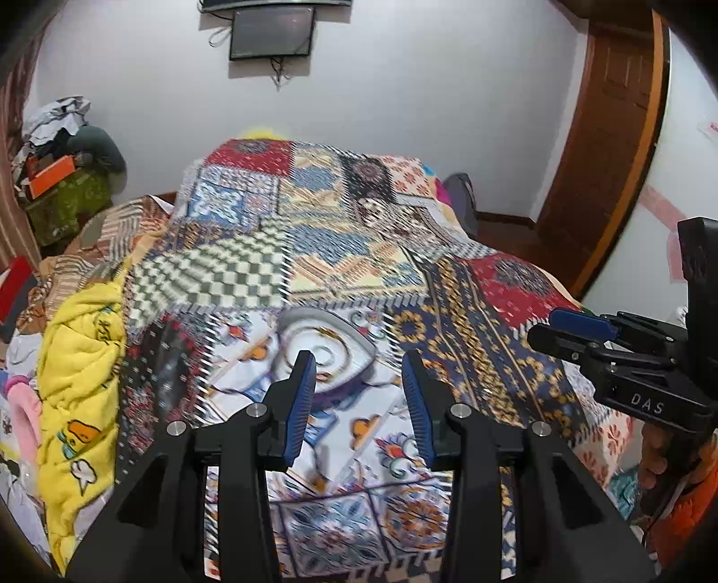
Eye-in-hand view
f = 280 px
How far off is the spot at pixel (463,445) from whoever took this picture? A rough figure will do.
0.06 meters

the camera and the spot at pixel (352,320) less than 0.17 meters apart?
nope

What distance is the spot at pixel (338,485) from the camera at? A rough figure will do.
0.17 meters

